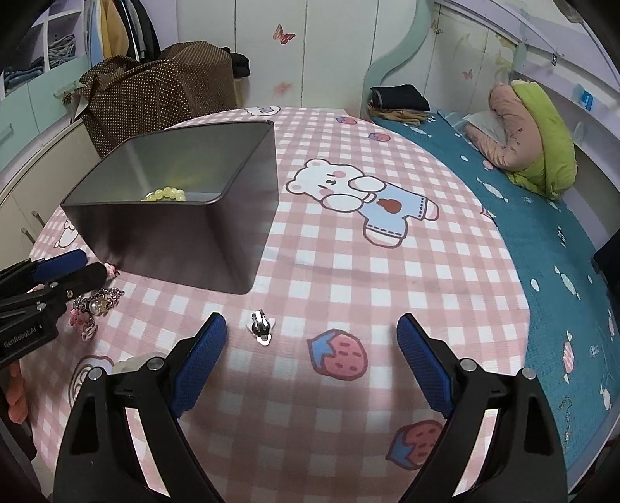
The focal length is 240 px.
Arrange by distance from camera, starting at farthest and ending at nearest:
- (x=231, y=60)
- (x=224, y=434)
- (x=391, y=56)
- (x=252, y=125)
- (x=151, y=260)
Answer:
(x=391, y=56)
(x=231, y=60)
(x=252, y=125)
(x=151, y=260)
(x=224, y=434)

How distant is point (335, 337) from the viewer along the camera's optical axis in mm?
121

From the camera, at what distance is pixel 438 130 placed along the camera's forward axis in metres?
1.091

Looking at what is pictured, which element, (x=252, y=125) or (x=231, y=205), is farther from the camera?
(x=252, y=125)

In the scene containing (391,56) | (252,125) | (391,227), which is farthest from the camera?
(391,56)

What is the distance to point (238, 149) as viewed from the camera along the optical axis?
0.161 m

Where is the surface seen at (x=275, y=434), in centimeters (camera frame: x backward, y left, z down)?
(-8.7, 1.6, 8.6)

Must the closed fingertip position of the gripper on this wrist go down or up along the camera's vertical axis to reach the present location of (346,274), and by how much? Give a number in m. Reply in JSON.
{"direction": "up", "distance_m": 0.022}

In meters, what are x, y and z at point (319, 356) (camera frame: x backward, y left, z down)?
(-0.115, -0.005, 0.054)

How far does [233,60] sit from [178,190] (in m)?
1.166

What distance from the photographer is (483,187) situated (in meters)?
0.759

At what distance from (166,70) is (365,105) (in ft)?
3.712

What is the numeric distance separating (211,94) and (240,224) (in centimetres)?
92.2

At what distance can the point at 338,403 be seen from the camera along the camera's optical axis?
0.323 feet

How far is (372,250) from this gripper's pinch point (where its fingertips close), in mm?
64

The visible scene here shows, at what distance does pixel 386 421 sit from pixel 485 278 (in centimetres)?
12.5

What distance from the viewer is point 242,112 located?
352mm

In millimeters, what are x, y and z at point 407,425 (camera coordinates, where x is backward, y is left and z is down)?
(-88, -48, 86)

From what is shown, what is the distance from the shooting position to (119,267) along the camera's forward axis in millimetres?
143

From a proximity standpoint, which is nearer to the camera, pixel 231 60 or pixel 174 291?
pixel 174 291

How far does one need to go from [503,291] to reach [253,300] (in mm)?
179

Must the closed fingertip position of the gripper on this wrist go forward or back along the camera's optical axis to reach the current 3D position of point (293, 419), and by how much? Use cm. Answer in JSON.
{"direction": "back", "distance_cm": 3.6}

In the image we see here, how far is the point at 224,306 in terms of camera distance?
0.132 metres

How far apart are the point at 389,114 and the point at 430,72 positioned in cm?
53.2

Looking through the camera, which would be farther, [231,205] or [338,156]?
[338,156]

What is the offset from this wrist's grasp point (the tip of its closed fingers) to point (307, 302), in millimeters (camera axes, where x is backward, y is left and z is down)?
(-6, 2, -7)

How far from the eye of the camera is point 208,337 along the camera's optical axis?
92mm
